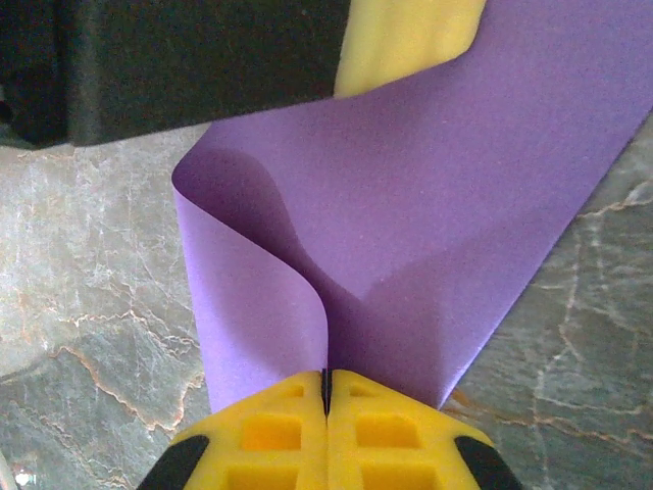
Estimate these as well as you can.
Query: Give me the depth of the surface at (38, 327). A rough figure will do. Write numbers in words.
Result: twenty-one centimetres
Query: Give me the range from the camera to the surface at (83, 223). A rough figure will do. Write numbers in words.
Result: eighteen centimetres
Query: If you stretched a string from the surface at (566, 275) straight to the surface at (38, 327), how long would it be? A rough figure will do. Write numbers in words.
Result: twenty-four centimetres
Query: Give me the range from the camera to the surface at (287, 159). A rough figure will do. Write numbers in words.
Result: ten centimetres
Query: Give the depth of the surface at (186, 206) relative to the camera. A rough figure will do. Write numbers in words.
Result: thirteen centimetres
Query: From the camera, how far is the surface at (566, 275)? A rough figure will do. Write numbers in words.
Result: seven centimetres
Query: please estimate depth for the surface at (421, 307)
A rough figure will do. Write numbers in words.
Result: eight centimetres
